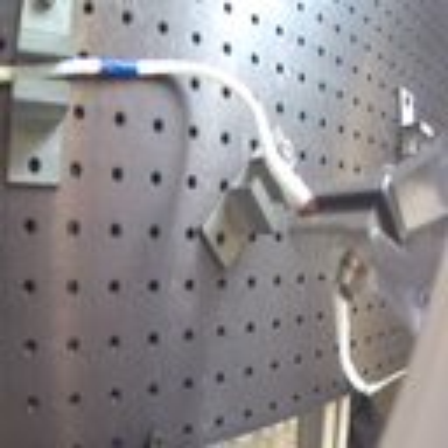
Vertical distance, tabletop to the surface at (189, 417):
0.0 cm.
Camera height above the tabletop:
20.6 cm.
